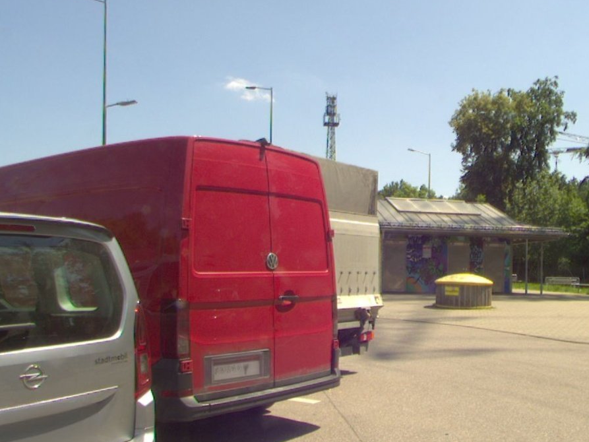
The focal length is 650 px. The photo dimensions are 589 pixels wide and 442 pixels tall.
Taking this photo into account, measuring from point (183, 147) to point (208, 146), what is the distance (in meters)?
0.22

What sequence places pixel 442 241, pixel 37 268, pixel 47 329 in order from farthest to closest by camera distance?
1. pixel 442 241
2. pixel 37 268
3. pixel 47 329

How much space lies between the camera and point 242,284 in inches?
209

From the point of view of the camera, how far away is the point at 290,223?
19.1ft

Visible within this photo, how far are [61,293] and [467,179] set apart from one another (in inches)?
2435

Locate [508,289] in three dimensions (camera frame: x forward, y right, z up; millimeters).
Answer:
(29308, 10017, -3061)

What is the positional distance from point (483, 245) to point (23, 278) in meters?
27.7

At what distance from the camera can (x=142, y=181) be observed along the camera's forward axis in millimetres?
5431

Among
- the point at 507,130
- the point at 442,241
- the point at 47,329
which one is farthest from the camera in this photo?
the point at 507,130

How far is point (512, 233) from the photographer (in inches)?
1079

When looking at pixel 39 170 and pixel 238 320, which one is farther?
pixel 39 170

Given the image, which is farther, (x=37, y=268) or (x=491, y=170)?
(x=491, y=170)

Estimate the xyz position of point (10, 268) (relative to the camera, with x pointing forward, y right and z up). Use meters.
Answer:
(3.46, -1.41, -0.23)

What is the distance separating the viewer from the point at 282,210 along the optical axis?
575 cm

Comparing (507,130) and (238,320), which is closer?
(238,320)

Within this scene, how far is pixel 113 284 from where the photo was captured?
4.02 meters

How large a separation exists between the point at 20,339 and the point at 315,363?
2993mm

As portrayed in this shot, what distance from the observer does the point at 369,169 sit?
941 centimetres

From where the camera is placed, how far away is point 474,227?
27670 mm

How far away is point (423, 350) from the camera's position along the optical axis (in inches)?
462

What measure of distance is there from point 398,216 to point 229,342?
24583mm

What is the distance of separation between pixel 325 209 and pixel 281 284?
97 cm

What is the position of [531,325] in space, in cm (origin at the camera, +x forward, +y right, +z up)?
(1594, 608, -257)
